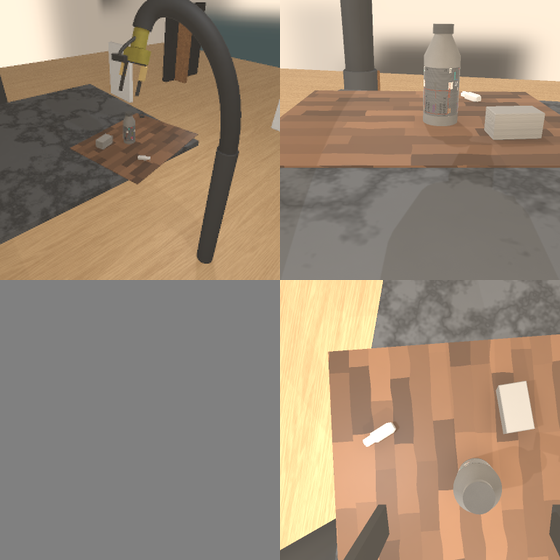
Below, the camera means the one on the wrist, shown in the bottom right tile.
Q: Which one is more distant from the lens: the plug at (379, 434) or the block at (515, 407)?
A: The plug is farther.
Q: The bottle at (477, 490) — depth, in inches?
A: The bottle at (477, 490) sits about 8.3 in away.
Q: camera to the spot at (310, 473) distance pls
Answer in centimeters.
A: Around 117.7 cm.
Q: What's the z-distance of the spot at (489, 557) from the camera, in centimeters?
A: The spot at (489, 557) sits about 33.6 cm away.
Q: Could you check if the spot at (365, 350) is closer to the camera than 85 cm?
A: Yes.
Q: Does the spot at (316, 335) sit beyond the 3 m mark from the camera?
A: No.
